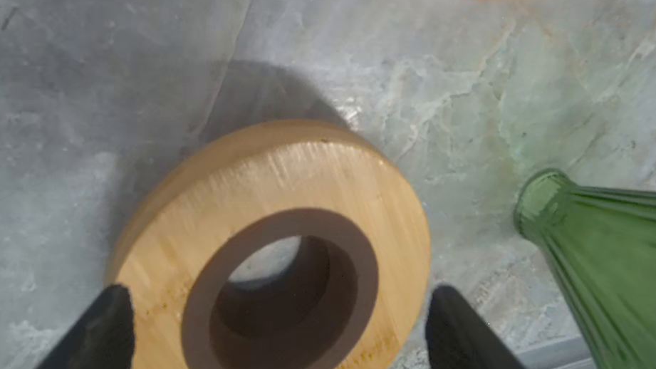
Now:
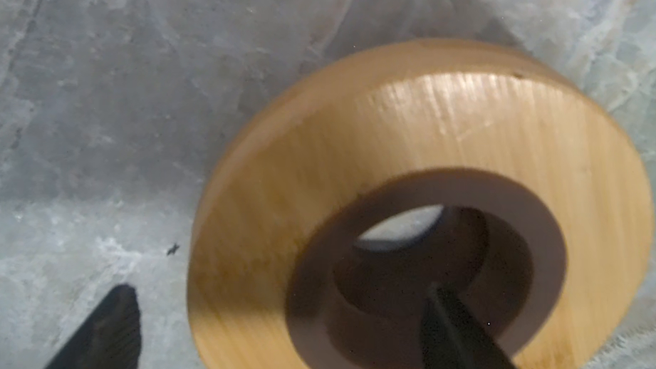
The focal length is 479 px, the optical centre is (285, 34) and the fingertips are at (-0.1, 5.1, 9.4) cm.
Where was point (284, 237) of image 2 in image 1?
[177, 282]
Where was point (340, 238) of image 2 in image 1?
[218, 276]
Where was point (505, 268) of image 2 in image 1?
[342, 281]
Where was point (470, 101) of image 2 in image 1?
[297, 162]
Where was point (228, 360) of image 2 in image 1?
out of view
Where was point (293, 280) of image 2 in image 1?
[185, 316]
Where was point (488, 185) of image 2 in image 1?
[318, 218]
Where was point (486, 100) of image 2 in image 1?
[306, 159]
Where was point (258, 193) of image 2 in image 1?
[155, 251]
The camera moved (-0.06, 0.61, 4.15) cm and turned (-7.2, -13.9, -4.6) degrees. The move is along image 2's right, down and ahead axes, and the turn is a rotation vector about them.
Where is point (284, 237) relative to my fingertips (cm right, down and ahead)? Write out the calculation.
Match in image 1: (177, 282)
Lens distortion: small, but non-square pixels can throw off triangulation
Estimated depth ≈ 9.1 cm
Right of the camera ≈ 0.0 cm
Down from the camera ≈ 3.6 cm
Offset = (right, down, depth) - fingertips = (0.0, 3.6, 9.1) - (-0.1, 5.1, 9.4) = (0.1, -1.5, -0.3) cm
Would the fingertips close on that exact spot? maybe
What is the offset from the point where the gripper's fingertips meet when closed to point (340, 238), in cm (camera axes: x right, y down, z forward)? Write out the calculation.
Match in image 1: (218, 276)
Lens distortion: small, but non-square pixels can throw off triangulation
Estimated depth ≈ 9.3 cm
Right of the camera ≈ 1.1 cm
Down from the camera ≈ 3.7 cm
Offset = (right, down, depth) - fingertips = (1.1, 3.7, 9.3) - (-0.1, 5.1, 9.4) = (1.2, -1.4, -0.1) cm
Would the fingertips close on that exact spot? maybe
